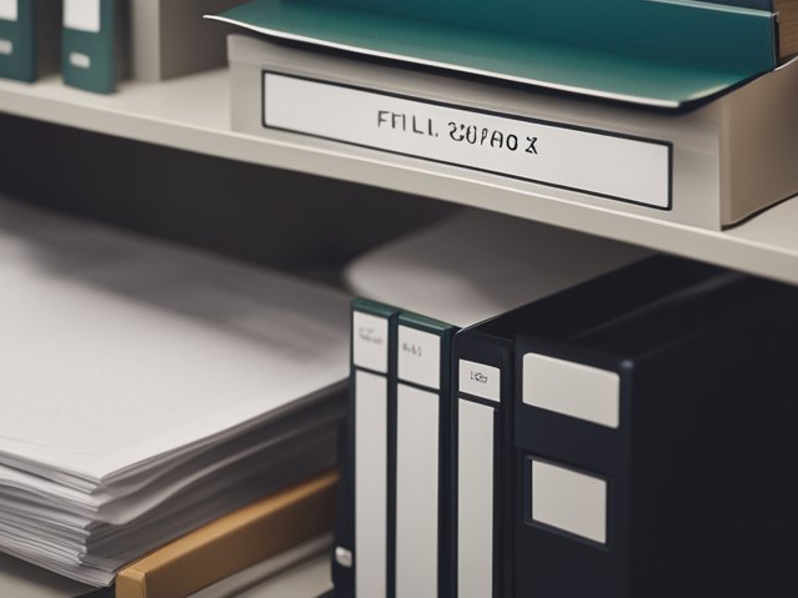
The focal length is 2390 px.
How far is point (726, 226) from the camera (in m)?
1.244
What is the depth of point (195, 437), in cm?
142.4
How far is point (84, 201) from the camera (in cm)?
200.0
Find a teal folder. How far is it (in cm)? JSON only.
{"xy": [513, 29], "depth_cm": 135.7}
